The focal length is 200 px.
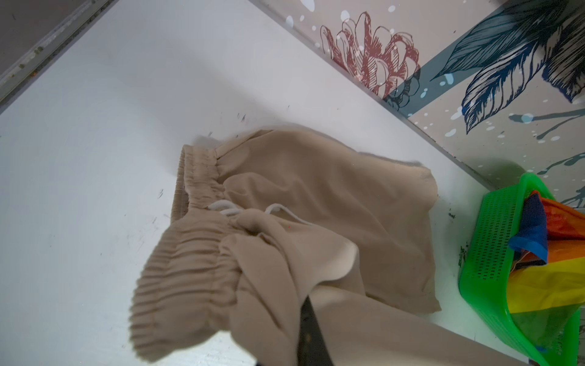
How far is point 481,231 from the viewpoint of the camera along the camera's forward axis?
50.6 cm

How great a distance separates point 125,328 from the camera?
0.244 m

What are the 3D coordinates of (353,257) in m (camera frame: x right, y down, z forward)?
(0.042, 0.050, 0.139)

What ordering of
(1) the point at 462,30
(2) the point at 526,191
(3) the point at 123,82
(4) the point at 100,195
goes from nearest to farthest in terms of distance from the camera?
(4) the point at 100,195, (3) the point at 123,82, (1) the point at 462,30, (2) the point at 526,191

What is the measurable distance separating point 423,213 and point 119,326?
547 millimetres

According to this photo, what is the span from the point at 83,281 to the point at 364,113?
1.730 ft

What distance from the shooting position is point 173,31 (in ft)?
1.088

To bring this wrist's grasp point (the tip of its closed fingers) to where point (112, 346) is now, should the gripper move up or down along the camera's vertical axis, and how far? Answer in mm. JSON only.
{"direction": "down", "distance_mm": 130}

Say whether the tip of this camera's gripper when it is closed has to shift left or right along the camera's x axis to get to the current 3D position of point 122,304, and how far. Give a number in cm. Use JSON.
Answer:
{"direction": "left", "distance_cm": 20.3}

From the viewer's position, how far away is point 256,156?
0.327 m

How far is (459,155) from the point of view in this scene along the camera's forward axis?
590mm

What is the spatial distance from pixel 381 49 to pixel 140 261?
55.0 centimetres

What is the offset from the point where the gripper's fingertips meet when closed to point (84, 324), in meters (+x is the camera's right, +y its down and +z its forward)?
(-0.232, 0.103, 0.137)

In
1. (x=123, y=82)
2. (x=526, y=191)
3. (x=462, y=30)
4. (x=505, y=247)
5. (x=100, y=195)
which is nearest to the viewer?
(x=100, y=195)

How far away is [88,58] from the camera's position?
28.0cm

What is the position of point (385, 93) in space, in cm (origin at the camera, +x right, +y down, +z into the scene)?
(23.4, -19.8, 51.2)

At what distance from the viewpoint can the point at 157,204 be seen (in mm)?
278

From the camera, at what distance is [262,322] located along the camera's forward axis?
0.225ft

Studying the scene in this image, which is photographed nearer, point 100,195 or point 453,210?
point 100,195

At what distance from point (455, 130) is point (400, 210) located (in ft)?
0.924

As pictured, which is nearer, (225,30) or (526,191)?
(225,30)

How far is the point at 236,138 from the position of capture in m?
0.335

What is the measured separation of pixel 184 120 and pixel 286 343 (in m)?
0.322

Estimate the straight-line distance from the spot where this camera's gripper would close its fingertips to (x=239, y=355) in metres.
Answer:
0.268

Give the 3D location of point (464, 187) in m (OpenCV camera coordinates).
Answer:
(0.469, 0.021, 0.556)

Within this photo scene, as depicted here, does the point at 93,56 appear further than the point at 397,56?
No

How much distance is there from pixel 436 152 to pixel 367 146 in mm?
231
